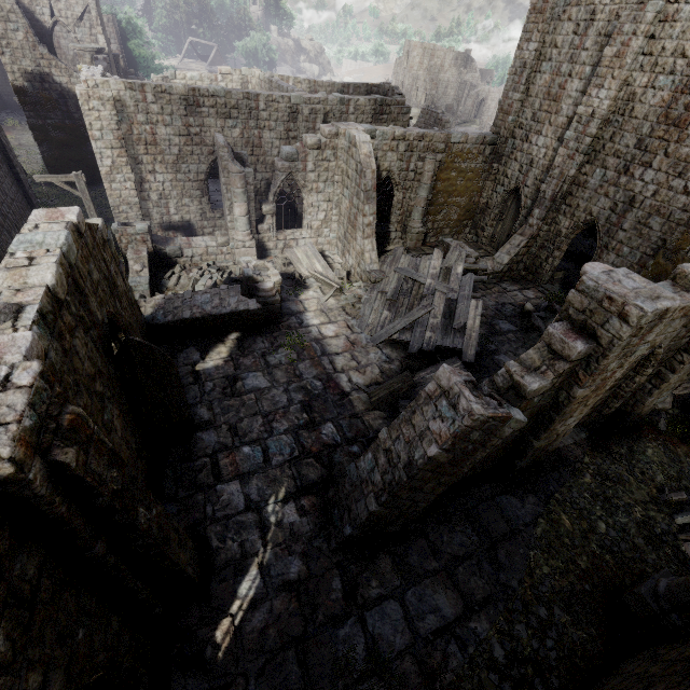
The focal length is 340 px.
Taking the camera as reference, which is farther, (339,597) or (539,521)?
(539,521)

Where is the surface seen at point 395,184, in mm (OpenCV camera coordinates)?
(2752, -8788, 18938)

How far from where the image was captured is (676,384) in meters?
10.4

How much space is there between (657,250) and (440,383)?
13.7 m

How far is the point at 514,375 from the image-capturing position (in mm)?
7375

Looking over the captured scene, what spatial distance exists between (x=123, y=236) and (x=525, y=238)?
19.5 meters

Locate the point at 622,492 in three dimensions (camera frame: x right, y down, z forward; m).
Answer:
(8.07, 4.28, 10.03)

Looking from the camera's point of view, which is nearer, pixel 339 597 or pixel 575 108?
pixel 339 597

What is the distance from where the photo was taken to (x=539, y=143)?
17.8 meters

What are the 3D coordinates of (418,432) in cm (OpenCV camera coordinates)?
(151, 179, 704)

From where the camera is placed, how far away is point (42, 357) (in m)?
4.17

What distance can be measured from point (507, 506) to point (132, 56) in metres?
65.5

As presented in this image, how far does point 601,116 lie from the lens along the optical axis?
14.6 meters

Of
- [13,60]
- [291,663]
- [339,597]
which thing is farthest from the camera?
[13,60]

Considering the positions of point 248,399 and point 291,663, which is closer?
point 291,663

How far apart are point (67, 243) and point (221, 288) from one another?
7247 mm

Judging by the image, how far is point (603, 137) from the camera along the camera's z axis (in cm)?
1506

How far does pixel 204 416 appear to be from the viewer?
1052 centimetres

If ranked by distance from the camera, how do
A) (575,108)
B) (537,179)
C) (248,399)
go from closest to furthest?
(248,399)
(575,108)
(537,179)

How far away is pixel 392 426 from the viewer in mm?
7734

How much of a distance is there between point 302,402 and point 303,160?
11537 mm

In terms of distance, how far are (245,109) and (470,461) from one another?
18.9 meters

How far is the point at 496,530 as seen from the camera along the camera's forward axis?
349 inches
